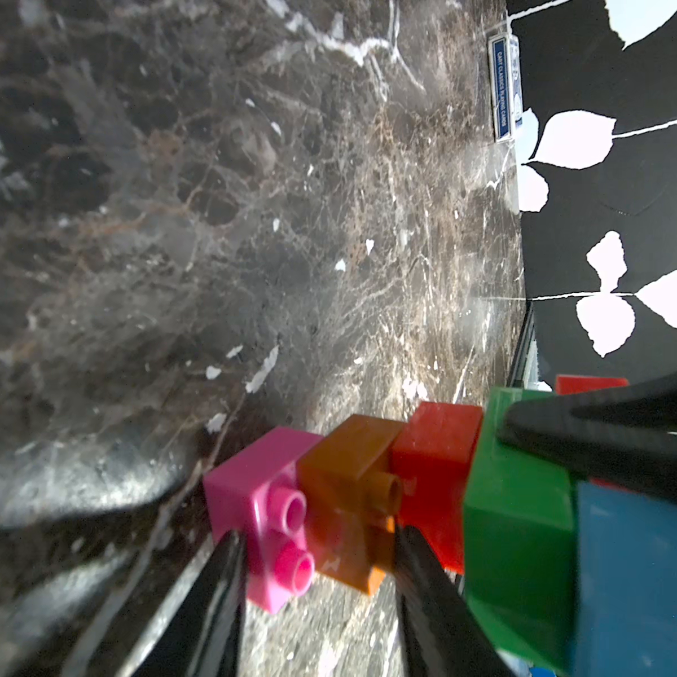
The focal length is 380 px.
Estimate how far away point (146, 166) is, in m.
0.09
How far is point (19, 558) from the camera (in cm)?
6.9
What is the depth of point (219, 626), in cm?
7.7
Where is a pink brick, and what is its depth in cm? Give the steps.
Position in the image: (250, 489)
Endpoints: (208, 515), (304, 522)
Size in the image = √((304 − 208)² + (522 − 515)²) = 96 px
Real size ≈ 2.5 cm
Depth = focal length × real size ÷ size in the image = 380 × 2.5 ÷ 96 = 9.9 cm
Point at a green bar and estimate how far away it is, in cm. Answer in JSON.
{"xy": [518, 499], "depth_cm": 7.4}
